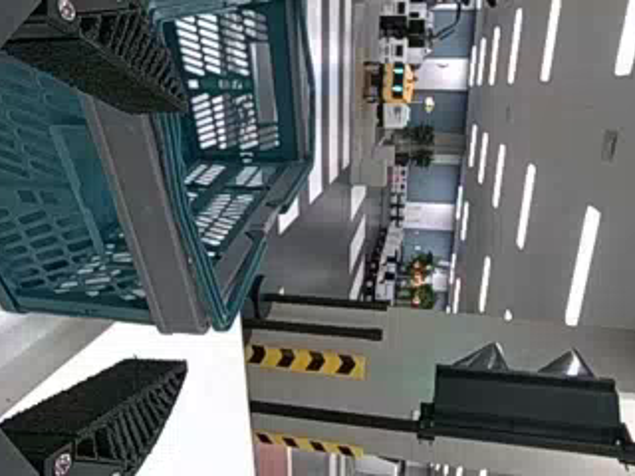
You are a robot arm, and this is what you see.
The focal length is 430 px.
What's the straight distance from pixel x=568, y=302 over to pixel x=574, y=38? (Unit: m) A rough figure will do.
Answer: ~3.0m
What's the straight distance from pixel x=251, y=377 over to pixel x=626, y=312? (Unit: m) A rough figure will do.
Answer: ~2.8m
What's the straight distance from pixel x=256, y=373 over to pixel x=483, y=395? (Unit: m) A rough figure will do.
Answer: ~1.5m
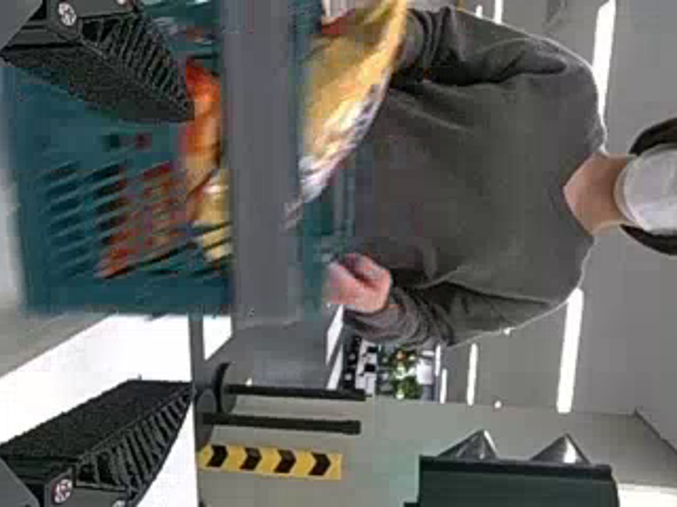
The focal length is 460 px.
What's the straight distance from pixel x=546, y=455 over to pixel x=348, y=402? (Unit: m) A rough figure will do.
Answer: ~1.5m
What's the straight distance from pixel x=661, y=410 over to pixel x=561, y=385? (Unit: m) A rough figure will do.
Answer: ~1.5m
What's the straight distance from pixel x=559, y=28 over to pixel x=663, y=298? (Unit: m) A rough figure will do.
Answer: ~3.3m
